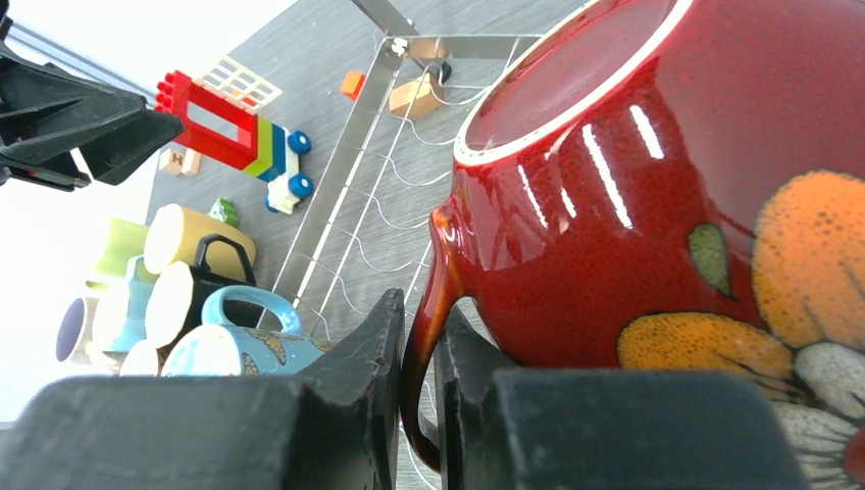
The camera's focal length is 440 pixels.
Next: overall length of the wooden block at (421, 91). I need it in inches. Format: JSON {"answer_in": 2.3}
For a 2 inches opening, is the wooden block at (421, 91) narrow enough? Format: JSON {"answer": true}
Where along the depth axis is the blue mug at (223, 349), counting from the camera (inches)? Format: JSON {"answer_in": 10.5}
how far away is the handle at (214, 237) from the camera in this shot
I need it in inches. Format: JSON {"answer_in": 17.7}
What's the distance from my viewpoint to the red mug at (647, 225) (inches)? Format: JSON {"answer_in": 2.6}
